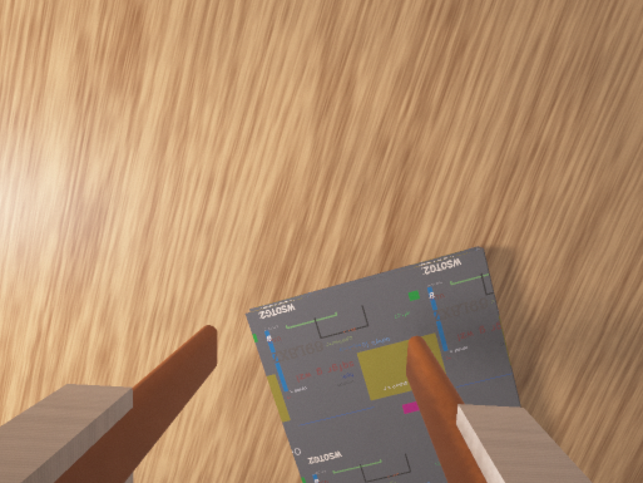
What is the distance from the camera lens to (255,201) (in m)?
0.213

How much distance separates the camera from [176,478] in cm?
24.6

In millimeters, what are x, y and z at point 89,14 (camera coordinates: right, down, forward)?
(-135, -133, 207)

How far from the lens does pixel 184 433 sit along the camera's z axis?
240 mm

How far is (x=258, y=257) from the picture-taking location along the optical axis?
218 mm

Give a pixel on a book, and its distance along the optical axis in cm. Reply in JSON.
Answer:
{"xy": [369, 395], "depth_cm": 21.3}

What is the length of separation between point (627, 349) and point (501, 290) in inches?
3.55

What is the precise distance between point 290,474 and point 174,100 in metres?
0.259

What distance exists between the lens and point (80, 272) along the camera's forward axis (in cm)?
23.0

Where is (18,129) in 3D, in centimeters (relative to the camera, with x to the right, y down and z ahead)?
(-18.7, -6.9, 22.0)

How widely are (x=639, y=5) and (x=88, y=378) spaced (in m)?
0.410

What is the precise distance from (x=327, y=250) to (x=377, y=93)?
9.9cm

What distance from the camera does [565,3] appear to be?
0.181 meters

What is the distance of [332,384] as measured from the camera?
0.215m

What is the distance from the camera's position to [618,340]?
20.3cm
